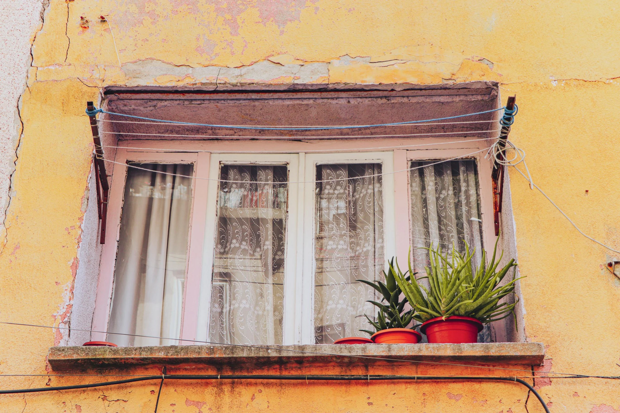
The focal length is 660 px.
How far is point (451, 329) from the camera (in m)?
3.332
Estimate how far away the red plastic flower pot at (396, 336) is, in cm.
338.3
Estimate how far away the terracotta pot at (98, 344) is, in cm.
346.9
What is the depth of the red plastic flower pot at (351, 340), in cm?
341.6
